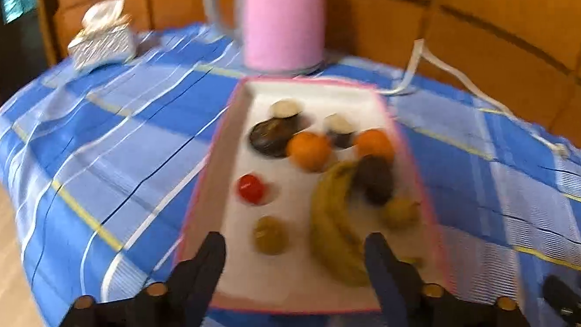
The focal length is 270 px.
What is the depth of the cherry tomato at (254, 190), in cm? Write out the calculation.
Real size ≈ 2.6 cm
Endpoints: (239, 178), (263, 197)
Apparent size = sqrt((263 - 239)^2 + (197 - 178)^2) = 31 px
Depth = focal length * real size / apparent size = 270 * 2.6 / 31 = 22.6 cm
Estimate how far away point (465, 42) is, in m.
0.427
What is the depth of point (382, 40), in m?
0.500
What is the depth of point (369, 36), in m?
0.505
